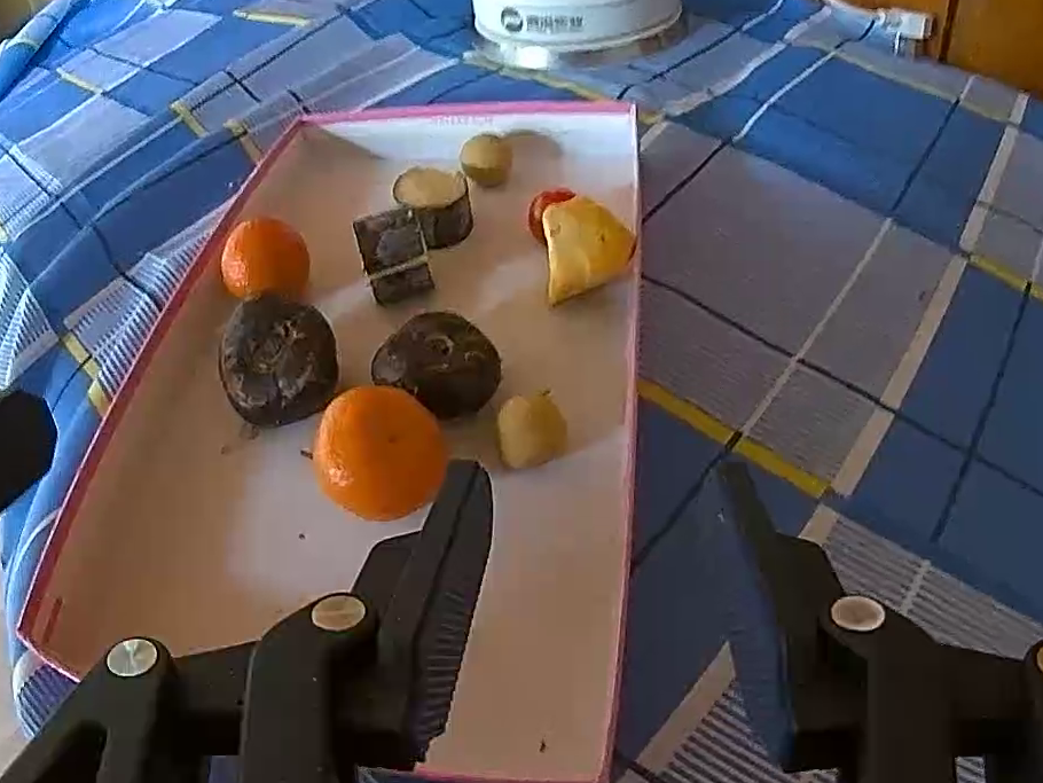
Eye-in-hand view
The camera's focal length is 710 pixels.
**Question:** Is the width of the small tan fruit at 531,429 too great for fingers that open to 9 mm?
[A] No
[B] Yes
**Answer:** B

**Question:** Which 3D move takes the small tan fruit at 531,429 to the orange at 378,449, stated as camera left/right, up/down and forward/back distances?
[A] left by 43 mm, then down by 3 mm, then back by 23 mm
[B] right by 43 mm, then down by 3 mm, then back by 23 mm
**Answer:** A

